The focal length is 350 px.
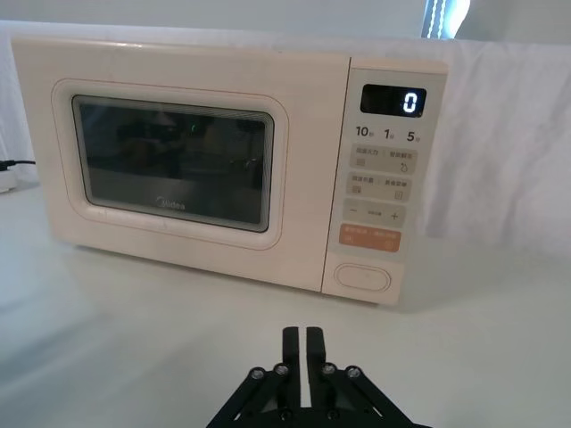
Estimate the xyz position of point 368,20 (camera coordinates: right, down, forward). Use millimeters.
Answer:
(150, -349, 623)

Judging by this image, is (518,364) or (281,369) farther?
(518,364)

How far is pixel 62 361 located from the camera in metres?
0.288

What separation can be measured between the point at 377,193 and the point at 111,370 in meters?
0.275

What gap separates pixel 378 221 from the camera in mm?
338

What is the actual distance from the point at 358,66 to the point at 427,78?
5.7cm

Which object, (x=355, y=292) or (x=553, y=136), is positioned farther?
(x=553, y=136)

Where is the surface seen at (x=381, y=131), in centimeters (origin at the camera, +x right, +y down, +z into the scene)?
(8.4, -7.4, 30.7)

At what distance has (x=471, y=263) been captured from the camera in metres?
0.499

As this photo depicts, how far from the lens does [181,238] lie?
398 mm

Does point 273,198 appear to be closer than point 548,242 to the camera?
Yes

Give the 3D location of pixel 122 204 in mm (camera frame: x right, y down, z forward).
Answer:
(-188, -14, 407)

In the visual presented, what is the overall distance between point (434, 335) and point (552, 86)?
0.449 meters

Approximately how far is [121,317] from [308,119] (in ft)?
0.855

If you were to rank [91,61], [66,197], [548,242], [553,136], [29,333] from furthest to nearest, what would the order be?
1. [548,242]
2. [553,136]
3. [66,197]
4. [91,61]
5. [29,333]

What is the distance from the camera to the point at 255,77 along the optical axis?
1.033 ft

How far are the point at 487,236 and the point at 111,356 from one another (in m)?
0.614

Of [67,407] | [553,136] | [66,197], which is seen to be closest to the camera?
[67,407]

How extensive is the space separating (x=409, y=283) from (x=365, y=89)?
9.96 inches

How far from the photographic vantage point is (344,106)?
30.7 cm

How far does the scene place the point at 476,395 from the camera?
29.0cm

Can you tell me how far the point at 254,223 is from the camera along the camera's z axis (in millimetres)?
376

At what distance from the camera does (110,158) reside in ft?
1.275
